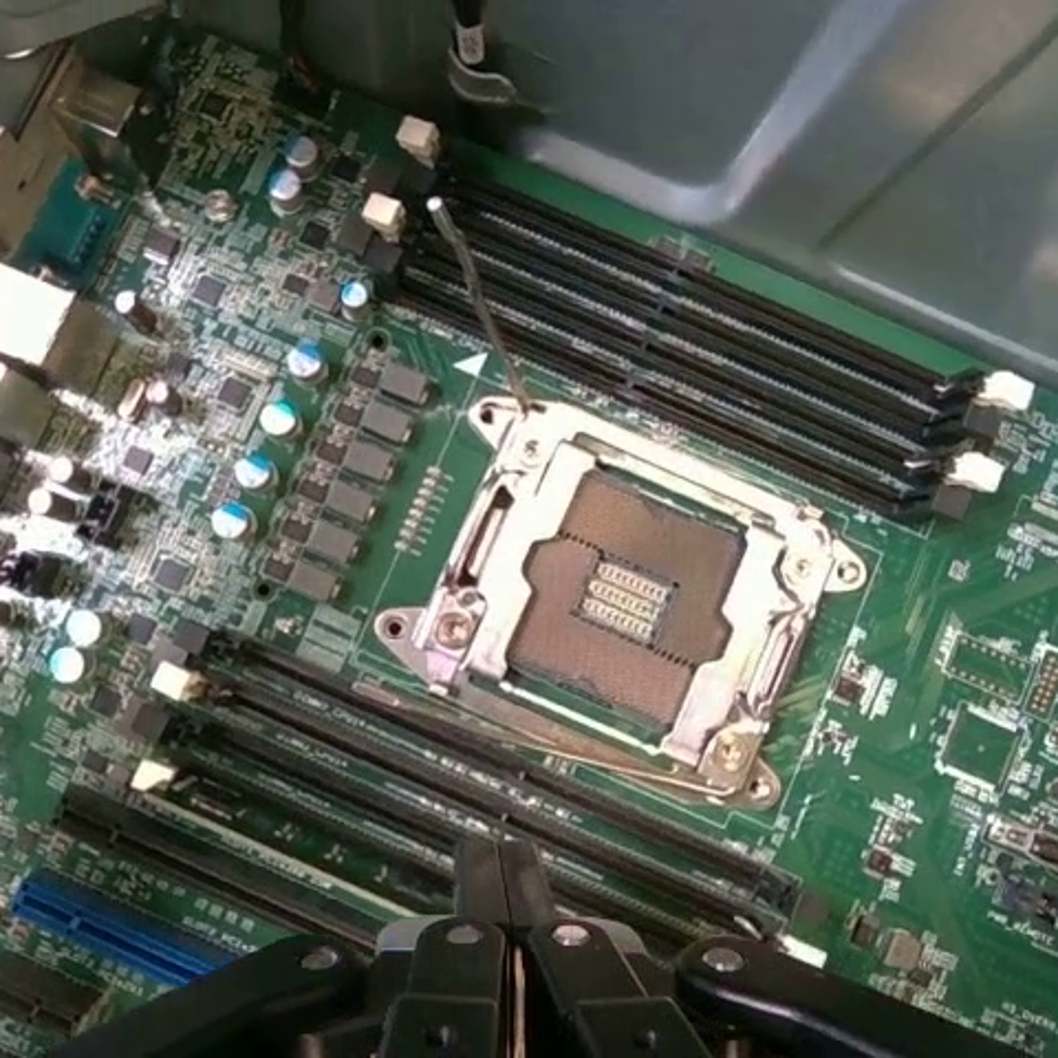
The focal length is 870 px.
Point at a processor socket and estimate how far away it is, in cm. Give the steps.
Location: (624, 596)
Edge pixels: (459, 540), (790, 673)
Apparent size = √((790 − 459)² + (673 − 540)²) = 357 px
Real size ≈ 8.3 cm
Distance from the camera = focal length × real size / apparent size = 870 × 8.3 / 357 = 20.2 cm
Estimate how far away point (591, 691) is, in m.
0.20
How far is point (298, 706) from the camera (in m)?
0.20
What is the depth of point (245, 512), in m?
0.20
